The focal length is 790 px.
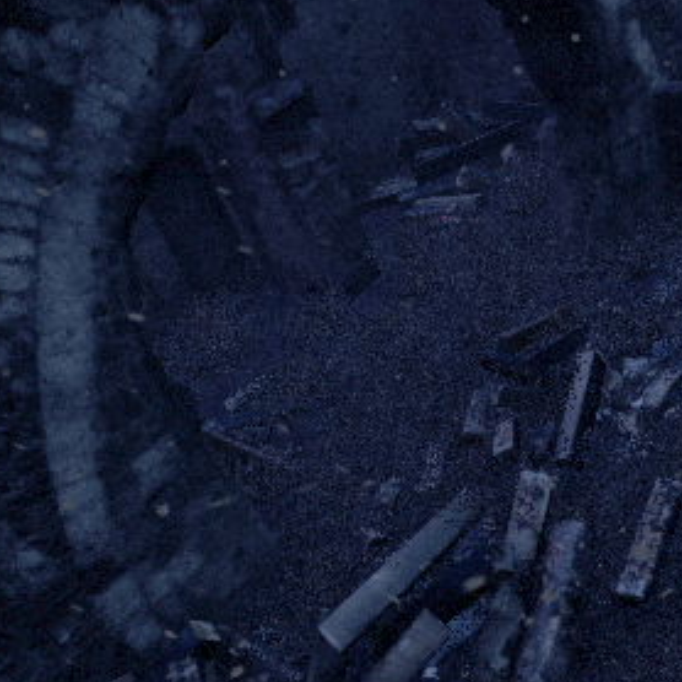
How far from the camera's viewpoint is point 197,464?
495cm

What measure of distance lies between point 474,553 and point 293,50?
7.39 m

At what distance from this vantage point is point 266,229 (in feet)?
30.7

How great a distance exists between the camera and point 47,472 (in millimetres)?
4417

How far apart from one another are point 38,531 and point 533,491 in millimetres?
2819

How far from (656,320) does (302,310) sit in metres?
3.97

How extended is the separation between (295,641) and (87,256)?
8.48 ft

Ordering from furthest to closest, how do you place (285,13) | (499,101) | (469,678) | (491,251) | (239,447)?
(499,101), (285,13), (491,251), (239,447), (469,678)

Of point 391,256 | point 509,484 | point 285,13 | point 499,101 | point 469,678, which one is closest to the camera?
point 469,678

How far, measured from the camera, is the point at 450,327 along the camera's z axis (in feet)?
23.8

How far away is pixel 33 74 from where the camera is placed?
4056mm

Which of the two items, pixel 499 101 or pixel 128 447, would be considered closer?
pixel 128 447

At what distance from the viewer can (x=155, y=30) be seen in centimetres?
437

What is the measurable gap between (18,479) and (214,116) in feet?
17.4

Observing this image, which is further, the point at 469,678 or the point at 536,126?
the point at 536,126

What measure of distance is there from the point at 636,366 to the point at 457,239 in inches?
123

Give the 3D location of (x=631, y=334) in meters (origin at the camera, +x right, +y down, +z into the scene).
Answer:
(2.44, -0.05, 6.28)

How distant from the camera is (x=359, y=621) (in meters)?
4.58

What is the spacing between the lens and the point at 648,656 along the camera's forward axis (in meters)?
4.00

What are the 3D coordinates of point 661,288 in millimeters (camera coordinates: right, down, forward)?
(2728, -441, 6372)

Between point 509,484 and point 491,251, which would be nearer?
point 509,484

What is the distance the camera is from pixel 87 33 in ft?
13.6

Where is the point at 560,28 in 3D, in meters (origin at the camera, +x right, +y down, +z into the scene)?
(1.84, -2.53, 6.54)
